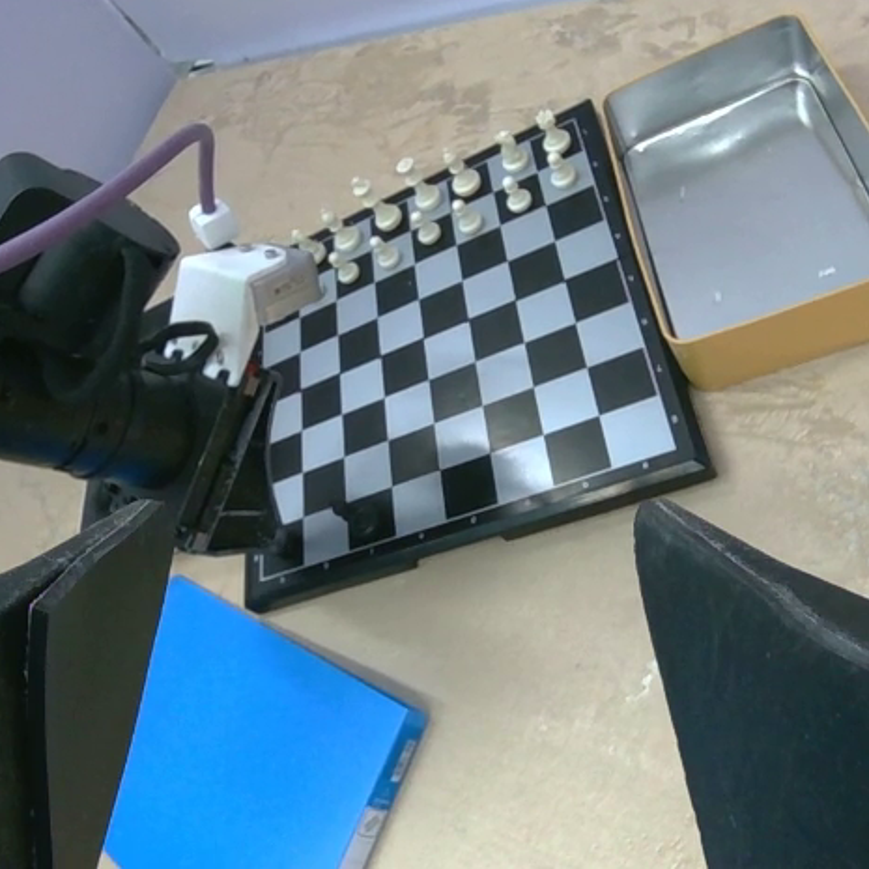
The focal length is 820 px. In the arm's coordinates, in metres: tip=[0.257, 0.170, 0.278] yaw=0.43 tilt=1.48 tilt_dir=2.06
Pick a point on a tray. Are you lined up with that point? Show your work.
Tray: at (765, 195)
Going straight down, the gripper lands at: (721, 757)
Error right in the image ≈ 0.084 m
Error up in the image ≈ 0.286 m
Image right, in the arm's axes = (cos(yaw), sin(yaw)) = (cos(0.43), sin(0.43)) = (0.909, 0.417)
Image up, in the arm's axes = (-sin(yaw), cos(yaw)) = (-0.417, 0.909)
Move = error right × image right + error up × image up = 0.084 × (0.909, 0.417) + 0.286 × (-0.417, 0.909) = (-0.043, 0.295) m
Goal = tip + move = (0.257, 0.170) + (-0.043, 0.295) = (0.214, 0.465) m
Length of the move = √((-0.043)² + 0.295²) = 0.298 m
Lined up (within 0.02 m)? 0.298 ≥ 0.02, so no
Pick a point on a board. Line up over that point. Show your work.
Board: at (484, 419)
Going straight down, the gripper lands at: (721, 757)
Error right in the image ≈ -0.089 m
Error up in the image ≈ 0.186 m
Image right, in the arm's axes = (cos(yaw), sin(yaw)) = (cos(0.43), sin(0.43)) = (0.909, 0.417)
Image up, in the arm's axes = (-sin(yaw), cos(yaw)) = (-0.417, 0.909)
Move = error right × image right + error up × image up = -0.089 × (0.909, 0.417) + 0.186 × (-0.417, 0.909) = (-0.158, 0.132) m
Goal = tip + move = (0.257, 0.170) + (-0.158, 0.132) = (0.099, 0.302) m
Length of the move = √((-0.158)² + 0.132²) = 0.206 m
Lined up to begin with (within 0.02 m)? 0.206 ≥ 0.02, so no
